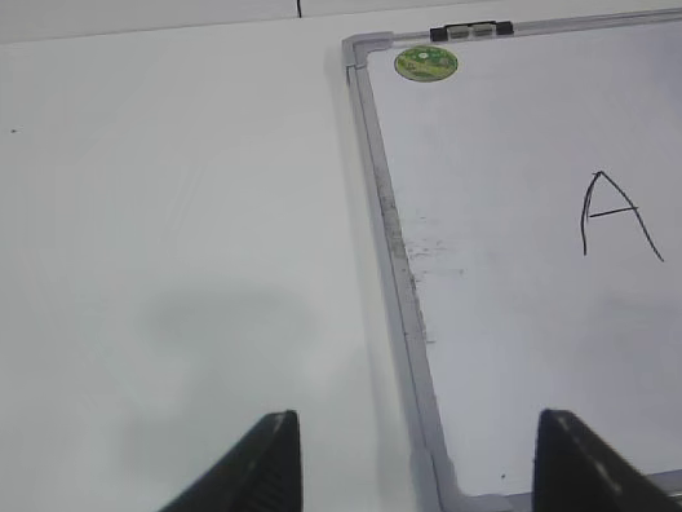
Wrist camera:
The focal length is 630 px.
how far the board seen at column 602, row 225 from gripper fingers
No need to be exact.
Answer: 34 centimeters, roughly.
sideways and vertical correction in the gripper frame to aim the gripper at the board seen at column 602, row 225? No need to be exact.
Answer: Shift 13 centimeters to the right and 4 centimeters down.
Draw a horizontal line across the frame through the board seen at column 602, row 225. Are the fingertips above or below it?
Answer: In the frame, the fingertips are below the board seen at column 602, row 225.
